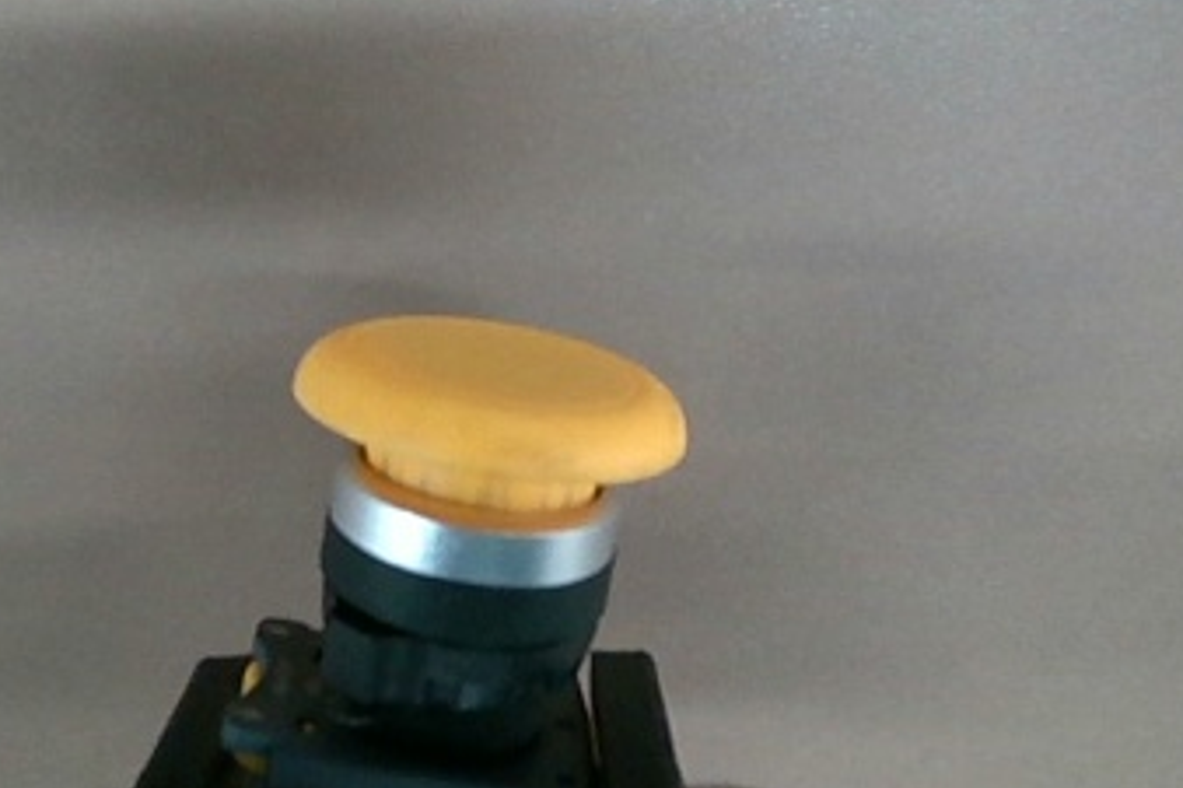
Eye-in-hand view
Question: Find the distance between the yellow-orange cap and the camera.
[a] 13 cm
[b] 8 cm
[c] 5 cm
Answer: a

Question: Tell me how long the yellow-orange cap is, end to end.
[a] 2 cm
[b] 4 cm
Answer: b

